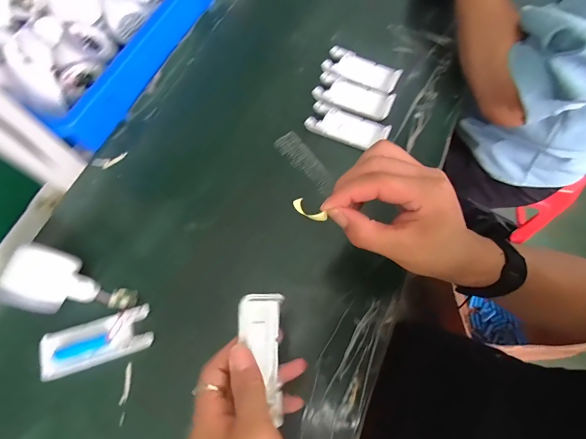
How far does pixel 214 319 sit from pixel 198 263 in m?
0.068

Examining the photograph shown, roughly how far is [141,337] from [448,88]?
502 millimetres

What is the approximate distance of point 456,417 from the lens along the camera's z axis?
1.254ft

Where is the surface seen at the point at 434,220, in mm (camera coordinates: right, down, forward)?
(105, 1, 244)

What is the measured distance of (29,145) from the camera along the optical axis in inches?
13.65

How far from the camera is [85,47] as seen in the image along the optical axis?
425 mm

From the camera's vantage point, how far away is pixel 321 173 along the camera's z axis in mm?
424

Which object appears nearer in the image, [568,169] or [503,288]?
[503,288]

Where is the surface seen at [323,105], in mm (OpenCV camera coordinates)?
(41, -154, 453)

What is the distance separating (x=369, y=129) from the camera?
44.3cm

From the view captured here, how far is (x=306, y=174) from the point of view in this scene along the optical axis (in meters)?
0.427

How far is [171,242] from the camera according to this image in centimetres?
40.1

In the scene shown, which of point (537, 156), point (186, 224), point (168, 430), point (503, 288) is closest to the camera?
point (503, 288)

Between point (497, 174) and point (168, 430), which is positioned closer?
point (168, 430)

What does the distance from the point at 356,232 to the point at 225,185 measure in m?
0.228

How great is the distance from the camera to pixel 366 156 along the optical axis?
272 mm

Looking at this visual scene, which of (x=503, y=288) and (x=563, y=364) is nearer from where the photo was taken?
(x=503, y=288)

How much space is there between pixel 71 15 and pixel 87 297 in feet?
1.163

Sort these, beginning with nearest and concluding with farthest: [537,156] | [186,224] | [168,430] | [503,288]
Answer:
[503,288] < [168,430] < [186,224] < [537,156]

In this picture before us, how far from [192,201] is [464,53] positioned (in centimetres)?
40.2

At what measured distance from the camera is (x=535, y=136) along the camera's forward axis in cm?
50.8

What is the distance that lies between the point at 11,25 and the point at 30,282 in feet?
1.184

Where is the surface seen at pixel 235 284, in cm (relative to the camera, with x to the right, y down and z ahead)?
(-6.8, 7.8, 41.0)
